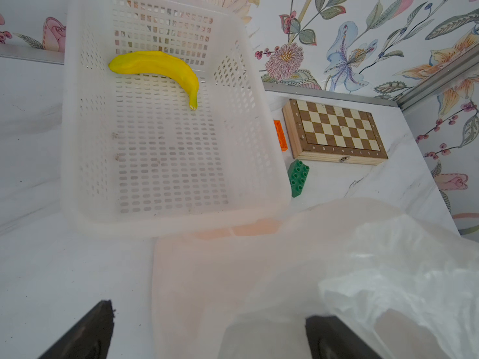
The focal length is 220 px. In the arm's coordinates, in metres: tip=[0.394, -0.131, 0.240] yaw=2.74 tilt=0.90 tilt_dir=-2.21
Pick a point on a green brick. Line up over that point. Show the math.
Green brick: pixel (299, 170)
Where the gripper would land: (160, 297)
Error right in the image ≈ 0.243 m
Error up in the image ≈ 0.204 m
Image right, in the arm's axes = (cos(yaw), sin(yaw)) = (cos(2.74), sin(2.74)) = (-0.920, 0.391)
Image up, in the arm's axes = (-sin(yaw), cos(yaw)) = (-0.391, -0.920)
Move = error right · image right + error up · image up = 0.243 · (-0.920, 0.391) + 0.204 · (-0.391, -0.920) = (-0.303, -0.093) m
New position = tip + move = (0.394, -0.131) + (-0.303, -0.093) = (0.091, -0.224) m
Length of the move = √((-0.303)² + (-0.093)²) = 0.317 m
Lined up to begin with (within 0.02 m)? 0.317 ≥ 0.02, so no
